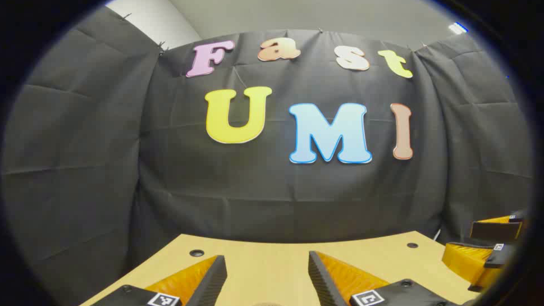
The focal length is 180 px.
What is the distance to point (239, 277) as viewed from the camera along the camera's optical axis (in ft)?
1.19

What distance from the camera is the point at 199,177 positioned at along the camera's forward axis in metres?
0.73

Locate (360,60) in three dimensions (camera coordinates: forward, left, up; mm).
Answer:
(719, -440, 551)

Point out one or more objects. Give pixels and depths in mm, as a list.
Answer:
- desk (272, 260): 470 mm

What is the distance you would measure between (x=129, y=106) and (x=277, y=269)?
3.745 ft

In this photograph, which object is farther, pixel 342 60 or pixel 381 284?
pixel 342 60

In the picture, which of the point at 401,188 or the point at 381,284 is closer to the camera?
the point at 381,284

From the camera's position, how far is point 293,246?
0.56 metres

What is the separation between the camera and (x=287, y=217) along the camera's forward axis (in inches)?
26.66

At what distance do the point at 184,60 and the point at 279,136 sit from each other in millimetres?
781

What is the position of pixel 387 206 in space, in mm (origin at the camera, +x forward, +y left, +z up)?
(646, -516, -254)

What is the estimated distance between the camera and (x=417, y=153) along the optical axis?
64.0 cm

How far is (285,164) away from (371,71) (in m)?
0.69

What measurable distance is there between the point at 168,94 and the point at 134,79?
0.32 meters

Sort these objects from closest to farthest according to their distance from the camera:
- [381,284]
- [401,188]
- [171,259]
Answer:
[381,284], [171,259], [401,188]

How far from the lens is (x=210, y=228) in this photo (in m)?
0.69

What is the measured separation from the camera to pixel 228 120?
74.0 centimetres

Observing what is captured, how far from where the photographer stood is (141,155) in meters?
0.80
